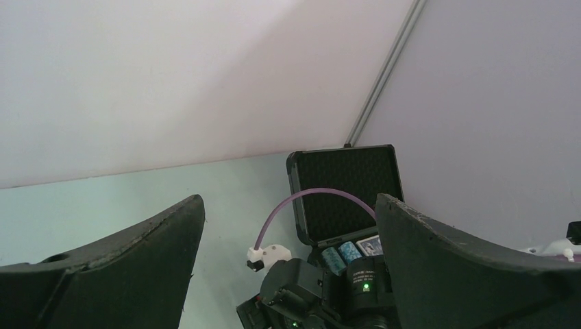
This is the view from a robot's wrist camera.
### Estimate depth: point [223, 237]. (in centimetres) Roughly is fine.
65

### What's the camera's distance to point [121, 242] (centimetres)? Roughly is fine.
9

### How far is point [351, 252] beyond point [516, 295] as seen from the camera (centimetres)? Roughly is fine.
58

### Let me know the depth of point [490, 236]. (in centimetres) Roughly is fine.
78

